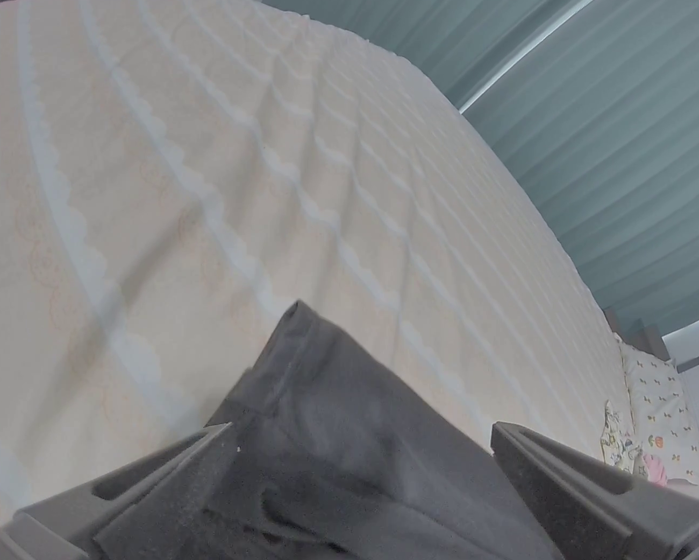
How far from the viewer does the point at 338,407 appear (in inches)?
5.39

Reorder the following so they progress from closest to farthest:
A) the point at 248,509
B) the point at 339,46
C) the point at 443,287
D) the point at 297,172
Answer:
the point at 248,509 → the point at 297,172 → the point at 443,287 → the point at 339,46

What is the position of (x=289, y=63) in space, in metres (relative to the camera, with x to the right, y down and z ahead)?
(-0.086, -0.300, 0.329)

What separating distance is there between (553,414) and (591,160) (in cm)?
139.5

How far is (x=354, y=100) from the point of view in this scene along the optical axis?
0.38 m

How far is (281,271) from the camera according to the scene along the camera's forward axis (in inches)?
6.76

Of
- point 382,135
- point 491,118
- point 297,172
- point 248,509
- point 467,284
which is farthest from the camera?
point 491,118

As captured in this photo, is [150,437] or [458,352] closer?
[150,437]

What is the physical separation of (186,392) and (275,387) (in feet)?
0.14

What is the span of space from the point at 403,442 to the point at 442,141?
0.59m

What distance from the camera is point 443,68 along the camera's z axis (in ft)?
3.89

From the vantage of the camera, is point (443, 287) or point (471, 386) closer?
point (471, 386)

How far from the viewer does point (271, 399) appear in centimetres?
11.9

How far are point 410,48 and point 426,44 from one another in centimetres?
8.9

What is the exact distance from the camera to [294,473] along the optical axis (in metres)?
0.11

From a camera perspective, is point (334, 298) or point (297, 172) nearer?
point (334, 298)

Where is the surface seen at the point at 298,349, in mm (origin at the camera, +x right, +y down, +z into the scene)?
(-26, 36, 140)

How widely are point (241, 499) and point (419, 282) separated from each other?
21.2 cm

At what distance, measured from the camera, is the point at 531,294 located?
43.6 cm

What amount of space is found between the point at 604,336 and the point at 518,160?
934 mm

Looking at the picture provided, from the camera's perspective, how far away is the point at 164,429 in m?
0.10

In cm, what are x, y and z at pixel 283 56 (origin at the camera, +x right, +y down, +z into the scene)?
(-9.6, -31.7, 33.2)

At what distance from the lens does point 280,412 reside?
0.12 metres
